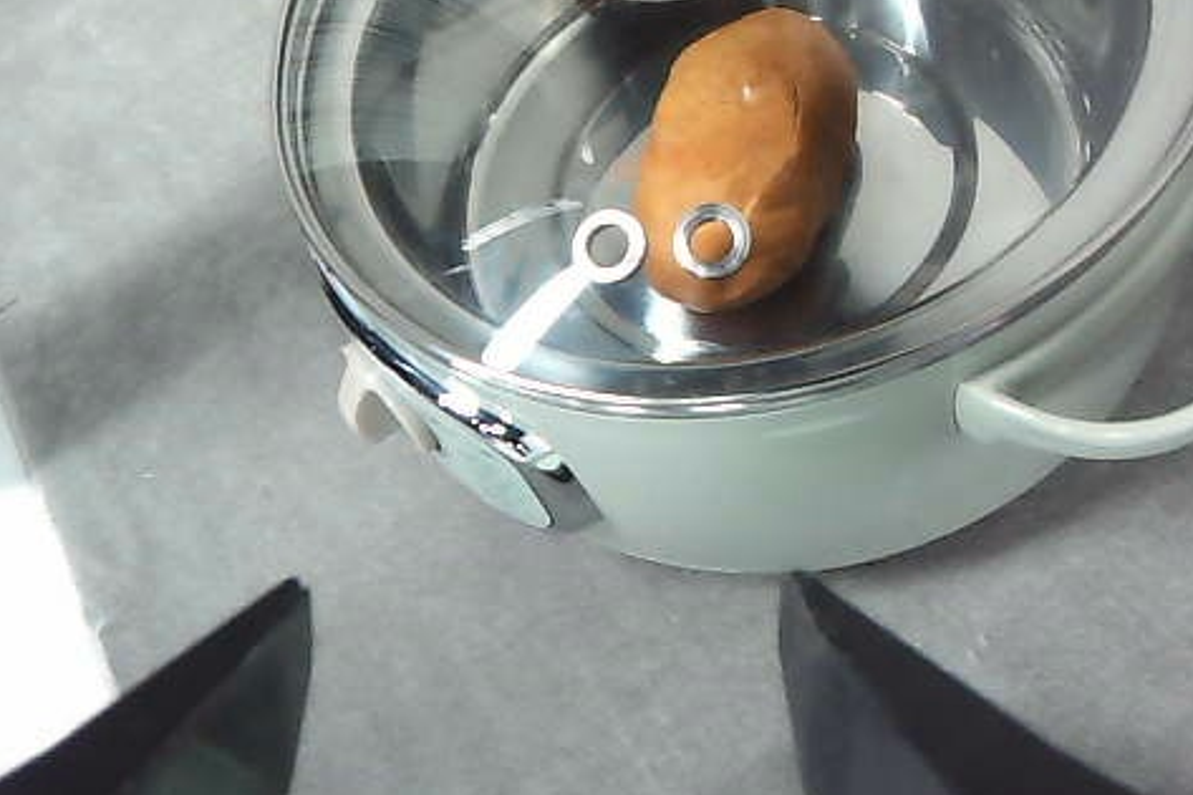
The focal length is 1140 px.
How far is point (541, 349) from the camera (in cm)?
25.9
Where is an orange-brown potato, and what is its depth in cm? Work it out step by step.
Location: (757, 104)
Opposite edges: (711, 311), (786, 7)
Size in pixels = sqrt((786 - 711)**2 + (311 - 7)**2) = 313 px
Real size ~ 9.1 cm
Depth = focal length * real size / size in pixels = 1140 * 9.1 / 313 = 33.1 cm
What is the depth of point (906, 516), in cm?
29.1
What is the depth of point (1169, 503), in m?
0.332
